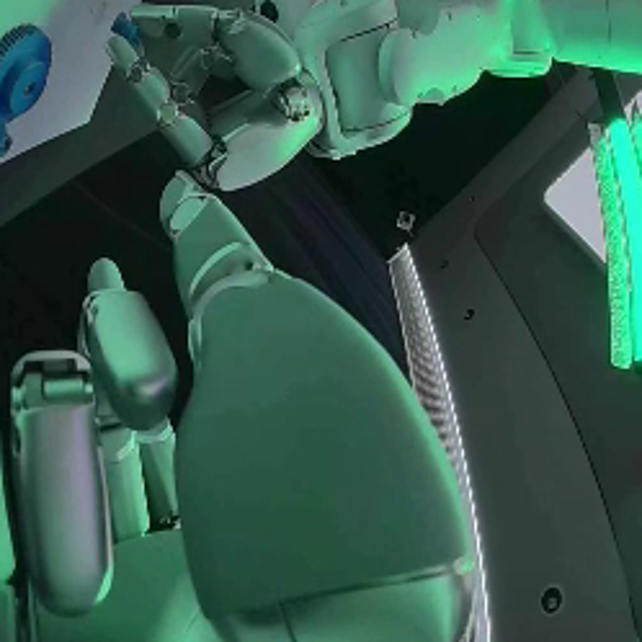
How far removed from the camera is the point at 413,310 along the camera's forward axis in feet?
9.11

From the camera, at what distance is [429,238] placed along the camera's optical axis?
9.812ft

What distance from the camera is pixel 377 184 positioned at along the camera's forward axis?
9.368ft

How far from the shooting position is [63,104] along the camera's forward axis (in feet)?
0.79

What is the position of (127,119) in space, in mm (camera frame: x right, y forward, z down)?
(-275, 433, -250)

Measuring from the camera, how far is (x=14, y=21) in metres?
0.12

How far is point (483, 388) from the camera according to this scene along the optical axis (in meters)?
2.09

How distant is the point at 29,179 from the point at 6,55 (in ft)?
0.59

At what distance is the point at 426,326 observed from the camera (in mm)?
2618

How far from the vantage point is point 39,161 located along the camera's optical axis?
264mm

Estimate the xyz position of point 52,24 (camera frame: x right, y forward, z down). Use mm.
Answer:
(-175, 161, -177)

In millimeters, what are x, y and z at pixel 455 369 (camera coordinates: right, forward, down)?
(898, 2294, 250)

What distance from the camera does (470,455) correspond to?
1953mm
